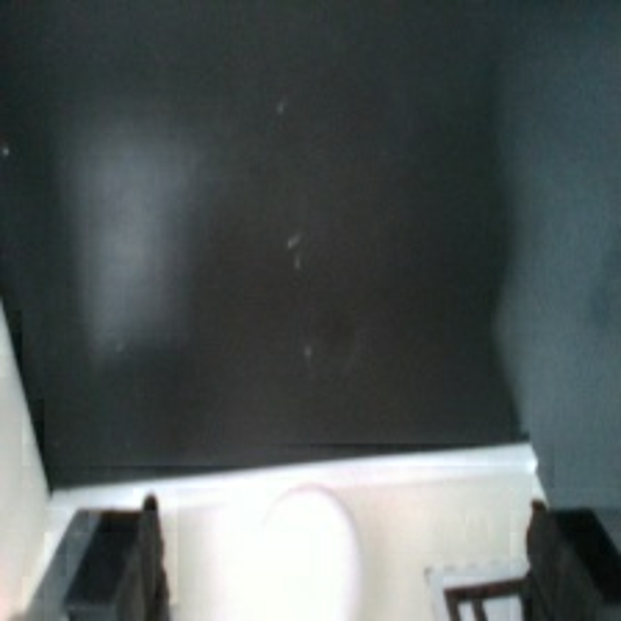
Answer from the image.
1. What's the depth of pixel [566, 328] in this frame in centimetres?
9.8 centimeters.
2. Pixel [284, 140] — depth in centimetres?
7.8 centimeters.
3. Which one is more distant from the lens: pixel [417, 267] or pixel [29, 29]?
Pixel [417, 267].
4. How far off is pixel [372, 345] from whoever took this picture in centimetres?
9.5 centimeters.
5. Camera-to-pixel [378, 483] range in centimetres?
10.4 centimeters.
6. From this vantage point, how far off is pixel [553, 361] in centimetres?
10.1 centimeters.
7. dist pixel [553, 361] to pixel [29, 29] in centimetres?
10.9 centimeters.
